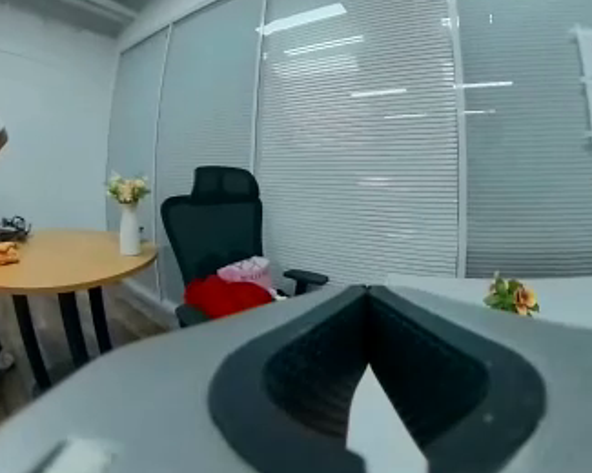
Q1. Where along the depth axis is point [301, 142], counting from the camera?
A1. 1.29 m

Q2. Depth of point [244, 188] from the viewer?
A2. 1.32 m

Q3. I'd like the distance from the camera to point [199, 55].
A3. 1.64 m

